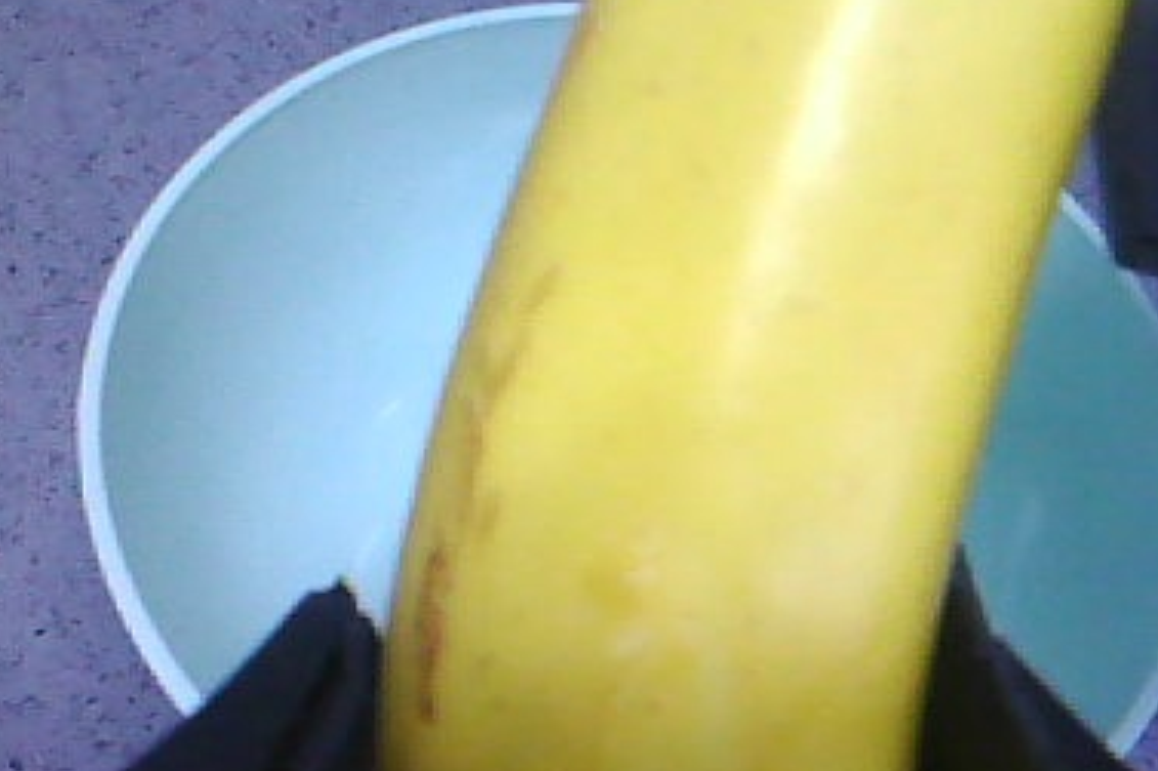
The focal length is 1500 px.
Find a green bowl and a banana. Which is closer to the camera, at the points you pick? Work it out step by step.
Green bowl: at (293, 281), depth ≈ 31.2 cm
Banana: at (704, 450), depth ≈ 9.6 cm
Comparison: 9.6 < 31.2
Answer: banana
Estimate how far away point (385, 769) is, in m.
0.11
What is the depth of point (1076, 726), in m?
0.10
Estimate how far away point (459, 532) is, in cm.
10.1
